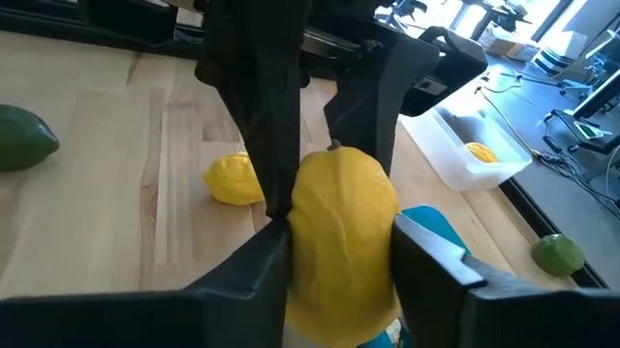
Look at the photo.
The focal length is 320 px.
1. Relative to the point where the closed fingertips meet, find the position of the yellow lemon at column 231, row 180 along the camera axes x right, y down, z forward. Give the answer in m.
(-0.090, -0.013, 0.183)
